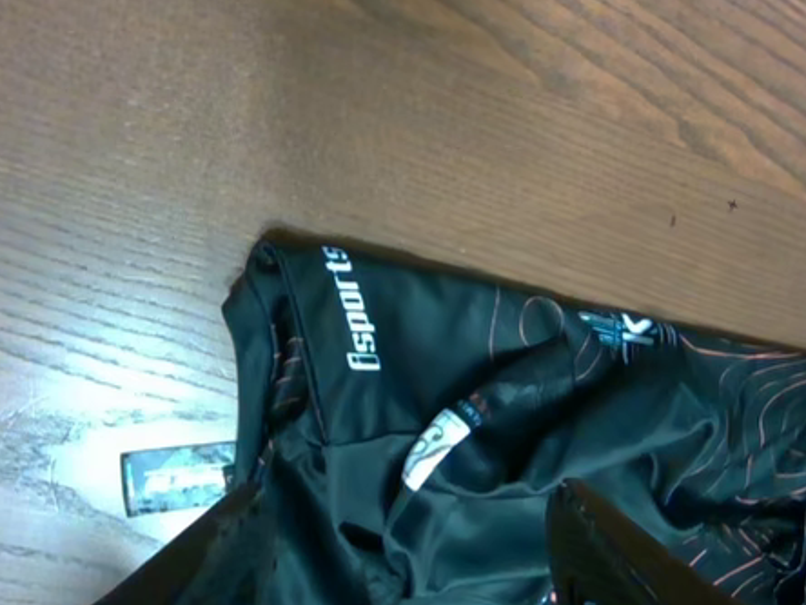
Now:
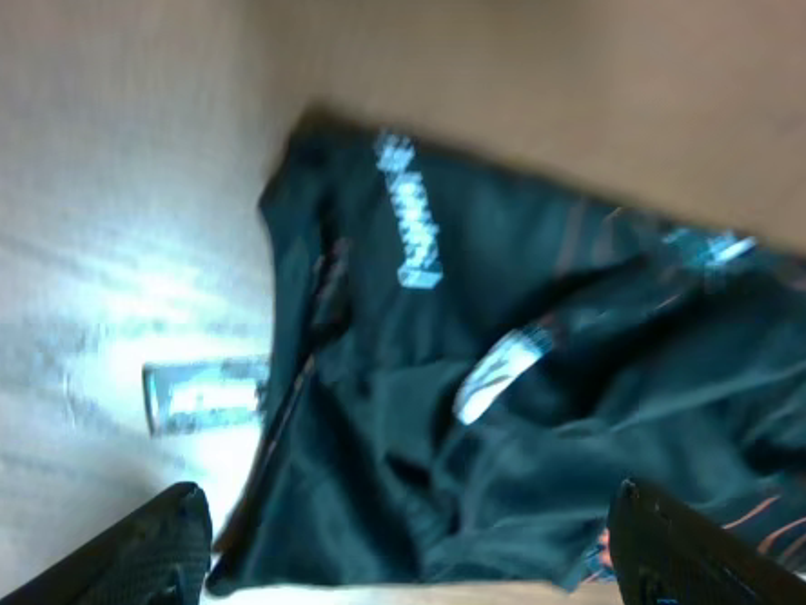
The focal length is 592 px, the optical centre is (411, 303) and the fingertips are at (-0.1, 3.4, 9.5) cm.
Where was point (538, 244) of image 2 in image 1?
[467, 330]
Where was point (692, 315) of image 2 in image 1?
[606, 384]
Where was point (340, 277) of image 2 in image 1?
[295, 365]
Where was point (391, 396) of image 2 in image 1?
[343, 469]
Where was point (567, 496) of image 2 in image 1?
[512, 556]
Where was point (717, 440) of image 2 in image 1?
[644, 497]
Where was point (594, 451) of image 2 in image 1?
[530, 512]
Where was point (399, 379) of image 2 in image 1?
[350, 453]
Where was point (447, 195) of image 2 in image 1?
[384, 293]
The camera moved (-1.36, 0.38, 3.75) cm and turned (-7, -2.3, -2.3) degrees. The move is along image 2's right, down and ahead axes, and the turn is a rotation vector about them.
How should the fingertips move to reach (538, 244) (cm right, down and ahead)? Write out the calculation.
In image 1: (467, 330)
Lens distortion: small
With the camera's turn undone = (467, 330) rotated by (7, 2.3, 2.3) degrees = (492, 260)
Parallax in x = 492 - 538 = -46 px
Pixels from centre = 492 - 411 = 81 px
Depth = (focal length * move right - pixels from centre * move ahead) / parallax = (592 * (-1.36) - 81 * 3.75) / (-46) = (-805.12 - 303.75) / (-46) = -1108.87 / (-46) = 24.1 cm
Right of the camera = (x - centre x) * depth / focal length = (538 - 411) * 24.1 / 592 = 5.2 cm
Down from the camera = (y - centre y) * depth / focal length = (244 - 303) * 24.1 / 592 = -2.4 cm
From the fingertips = (right, down, depth) - fingertips = (5.2, -2.4, 24.1) - (-0.1, 3.4, 9.5) = (5.3, -5.8, 14.6) cm
Between the fingers? no
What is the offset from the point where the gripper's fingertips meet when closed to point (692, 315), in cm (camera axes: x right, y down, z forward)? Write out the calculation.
In image 1: (606, 384)
Lens distortion: small
With the camera's turn undone = (606, 384) rotated by (7, 2.3, 2.3) degrees = (629, 320)
Parallax in x = 629 - 692 = -63 px
Pixels from centre = 629 - 411 = 218 px
Depth = (focal length * move right - pixels from centre * move ahead) / parallax = (592 * (-1.36) - 218 * 3.75) / (-63) = (-805.12 - 817.5) / (-63) = -1622.62 / (-63) = 25.8 cm
Right of the camera = (x - centre x) * depth / focal length = (692 - 411) * 25.8 / 592 = 12.2 cm
Down from the camera = (y - centre y) * depth / focal length = (315 - 303) * 25.8 / 592 = 0.5 cm
From the fingertips = (right, down, depth) - fingertips = (12.2, 0.5, 25.8) - (-0.1, 3.4, 9.5) = (12.3, -2.9, 16.3) cm
Between the fingers? no
